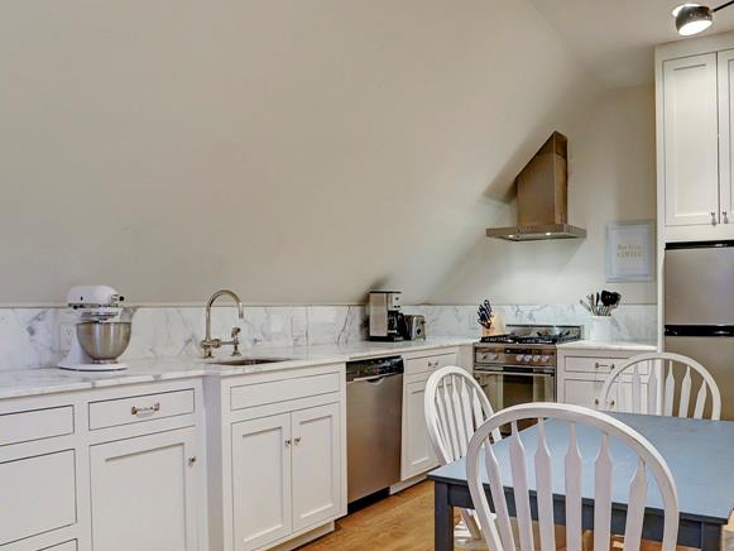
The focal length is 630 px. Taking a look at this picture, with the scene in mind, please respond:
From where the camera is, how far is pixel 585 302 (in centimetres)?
455

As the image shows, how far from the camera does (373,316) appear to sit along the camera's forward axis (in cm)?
445

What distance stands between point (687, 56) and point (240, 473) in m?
3.37

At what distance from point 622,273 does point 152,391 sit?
11.0 feet

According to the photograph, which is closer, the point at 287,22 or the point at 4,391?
the point at 4,391

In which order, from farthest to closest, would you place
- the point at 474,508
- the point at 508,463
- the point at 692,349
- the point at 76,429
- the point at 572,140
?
the point at 572,140
the point at 692,349
the point at 76,429
the point at 508,463
the point at 474,508

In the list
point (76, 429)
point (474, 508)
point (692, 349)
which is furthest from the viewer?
point (692, 349)

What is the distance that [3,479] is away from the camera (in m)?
2.12

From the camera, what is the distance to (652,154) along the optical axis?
4363 millimetres

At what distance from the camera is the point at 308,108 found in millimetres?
3030

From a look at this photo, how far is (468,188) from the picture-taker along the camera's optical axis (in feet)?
14.5

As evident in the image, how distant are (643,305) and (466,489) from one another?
322 centimetres

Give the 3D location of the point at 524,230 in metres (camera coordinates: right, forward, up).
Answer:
(1.17, 4.54, 0.33)

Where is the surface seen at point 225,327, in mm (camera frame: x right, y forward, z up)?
(-783, 3662, -302)

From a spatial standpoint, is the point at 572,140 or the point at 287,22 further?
the point at 572,140

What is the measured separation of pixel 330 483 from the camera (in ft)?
10.7

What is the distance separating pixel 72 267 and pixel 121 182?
1.51 ft

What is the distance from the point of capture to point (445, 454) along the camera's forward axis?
205 cm

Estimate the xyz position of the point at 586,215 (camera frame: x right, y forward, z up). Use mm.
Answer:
(1680, 4659, 455)

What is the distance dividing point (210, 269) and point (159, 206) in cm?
57

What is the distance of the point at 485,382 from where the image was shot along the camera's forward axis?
4.42 meters

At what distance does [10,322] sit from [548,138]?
3.57 meters

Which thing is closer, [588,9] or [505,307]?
[588,9]
